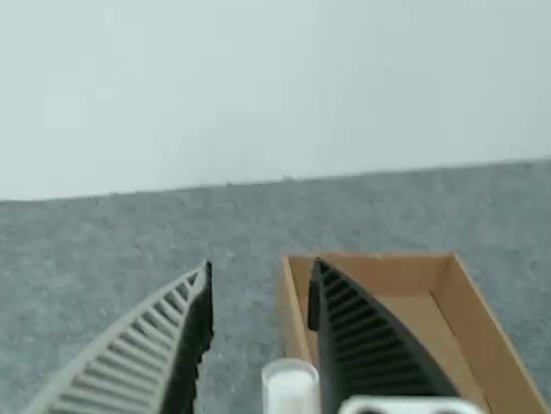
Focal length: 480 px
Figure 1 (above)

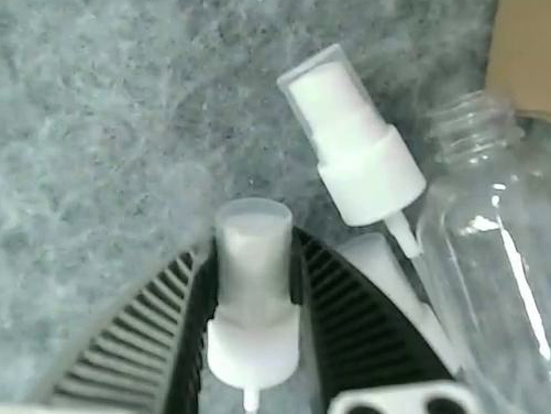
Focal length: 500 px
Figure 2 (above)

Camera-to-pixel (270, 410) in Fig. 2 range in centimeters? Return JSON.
{"answer_cm": 14.9}

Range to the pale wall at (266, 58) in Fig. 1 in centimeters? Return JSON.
{"answer_cm": 43.8}

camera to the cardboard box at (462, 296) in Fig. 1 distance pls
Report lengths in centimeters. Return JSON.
{"answer_cm": 37.4}

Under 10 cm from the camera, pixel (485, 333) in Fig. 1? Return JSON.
{"answer": false}

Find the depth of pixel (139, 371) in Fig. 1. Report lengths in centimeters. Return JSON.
{"answer_cm": 8.7}

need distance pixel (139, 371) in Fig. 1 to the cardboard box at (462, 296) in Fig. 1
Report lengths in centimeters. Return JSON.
{"answer_cm": 33.6}

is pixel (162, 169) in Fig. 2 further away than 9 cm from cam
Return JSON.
{"answer": true}

